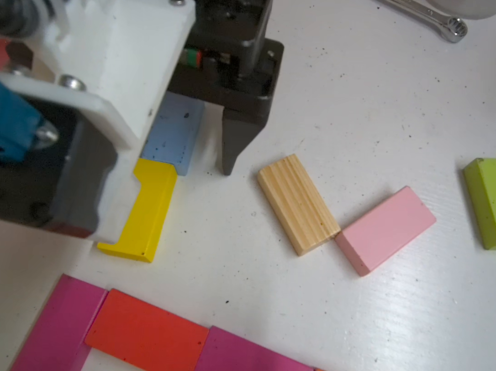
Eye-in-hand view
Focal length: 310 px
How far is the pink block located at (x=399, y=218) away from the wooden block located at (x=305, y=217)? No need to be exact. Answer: 0.06 m
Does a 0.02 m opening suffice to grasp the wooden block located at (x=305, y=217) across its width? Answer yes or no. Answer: No
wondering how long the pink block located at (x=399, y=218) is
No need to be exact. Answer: 0.06 m
